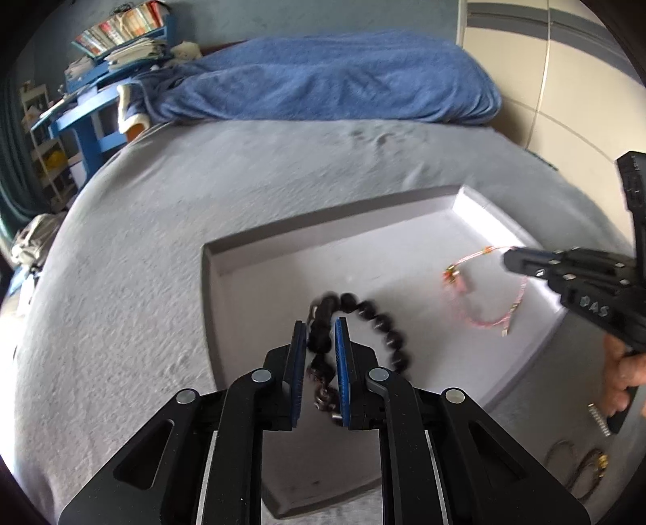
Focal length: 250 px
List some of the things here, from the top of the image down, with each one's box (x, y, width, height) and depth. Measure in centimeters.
- blue blanket: [124, 31, 377, 93], 65.5 cm
- white tray: [203, 187, 359, 330], 22.5 cm
- pink string bracelet: [443, 246, 86, 90], 19.6 cm
- black bead bracelet: [307, 292, 103, 132], 12.8 cm

